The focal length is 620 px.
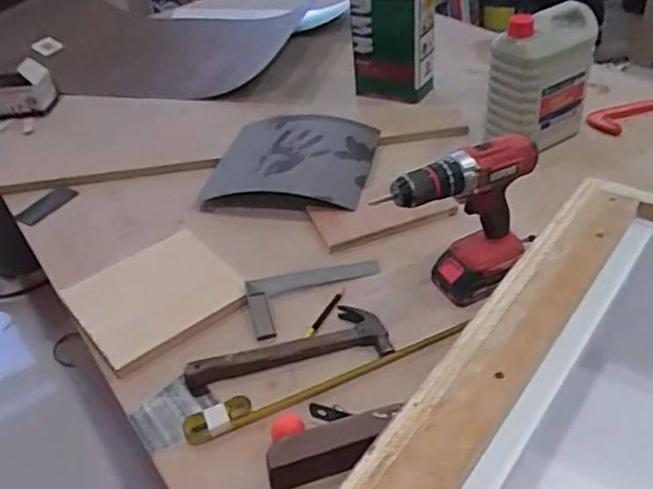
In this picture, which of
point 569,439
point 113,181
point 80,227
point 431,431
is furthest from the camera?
point 113,181

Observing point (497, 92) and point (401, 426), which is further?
point (497, 92)

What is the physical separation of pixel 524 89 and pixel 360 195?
343 millimetres

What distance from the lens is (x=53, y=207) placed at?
3.974 feet

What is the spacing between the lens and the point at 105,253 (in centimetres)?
104.2

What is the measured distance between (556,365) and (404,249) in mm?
484

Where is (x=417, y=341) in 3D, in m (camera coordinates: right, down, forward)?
(0.117, 0.125, 0.789)

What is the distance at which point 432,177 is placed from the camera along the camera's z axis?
2.361 feet

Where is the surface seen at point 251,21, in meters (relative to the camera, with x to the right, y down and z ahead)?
(-0.266, -0.787, 2.173)

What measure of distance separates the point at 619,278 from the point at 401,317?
33.5 centimetres

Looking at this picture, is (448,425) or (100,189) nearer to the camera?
(448,425)

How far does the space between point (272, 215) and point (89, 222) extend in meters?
0.358

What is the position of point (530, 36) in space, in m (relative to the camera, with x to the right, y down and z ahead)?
(0.334, -0.341, 1.009)

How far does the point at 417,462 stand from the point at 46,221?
97.4 centimetres

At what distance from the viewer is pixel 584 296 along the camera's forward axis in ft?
1.709

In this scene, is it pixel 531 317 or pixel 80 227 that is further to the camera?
pixel 80 227

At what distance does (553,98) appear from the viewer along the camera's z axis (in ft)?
3.490

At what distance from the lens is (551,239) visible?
1.847 feet

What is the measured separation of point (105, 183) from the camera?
48.87 inches

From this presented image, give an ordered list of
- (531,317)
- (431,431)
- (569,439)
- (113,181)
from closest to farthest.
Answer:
(431,431) → (531,317) → (569,439) → (113,181)

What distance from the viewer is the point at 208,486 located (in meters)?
0.684

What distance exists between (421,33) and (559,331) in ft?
3.022

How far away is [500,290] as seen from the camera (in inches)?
20.61
